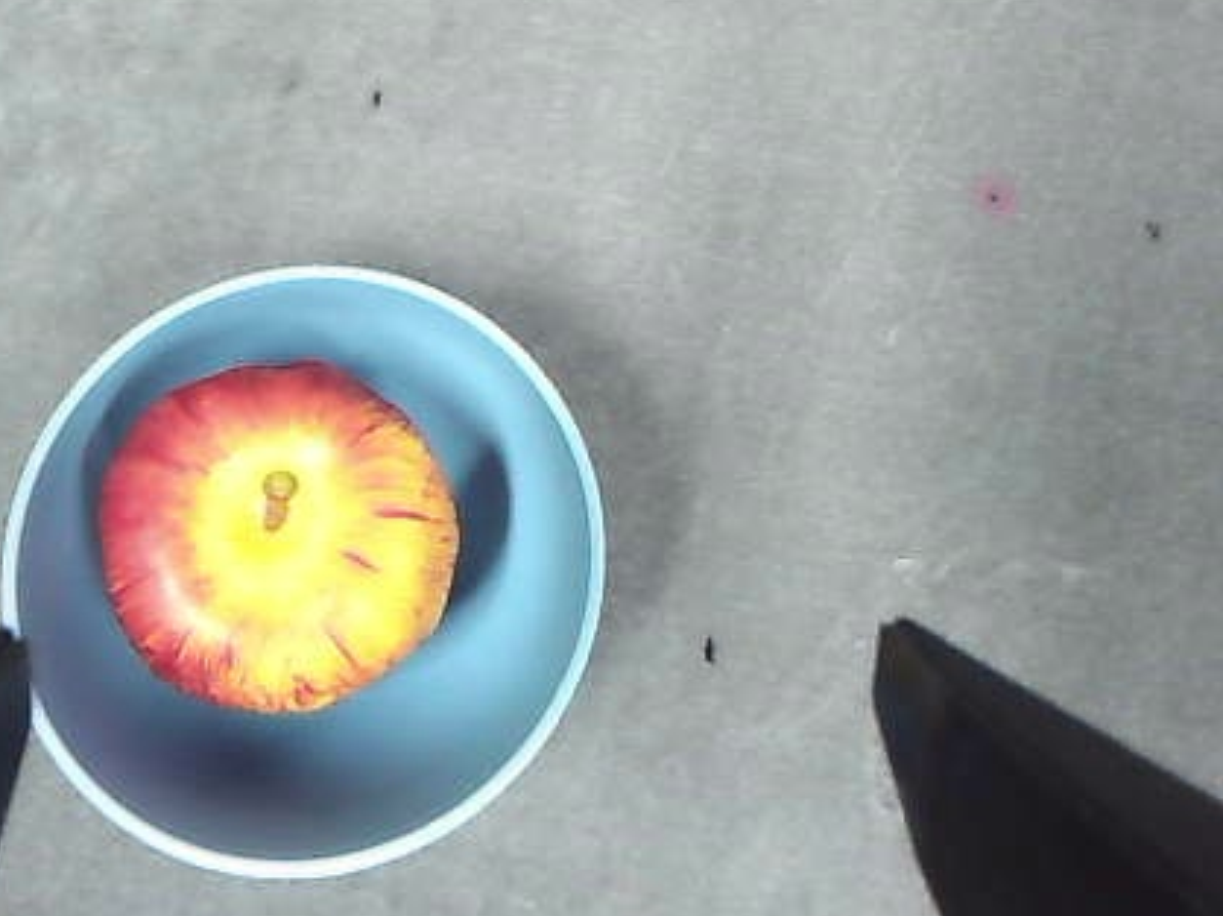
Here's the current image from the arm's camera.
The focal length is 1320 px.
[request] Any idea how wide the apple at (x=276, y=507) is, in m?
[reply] 0.068 m
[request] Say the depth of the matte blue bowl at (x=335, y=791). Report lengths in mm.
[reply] 266 mm
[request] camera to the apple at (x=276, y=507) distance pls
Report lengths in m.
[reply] 0.256 m
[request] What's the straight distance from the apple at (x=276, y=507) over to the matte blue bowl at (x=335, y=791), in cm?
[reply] 6.0 cm
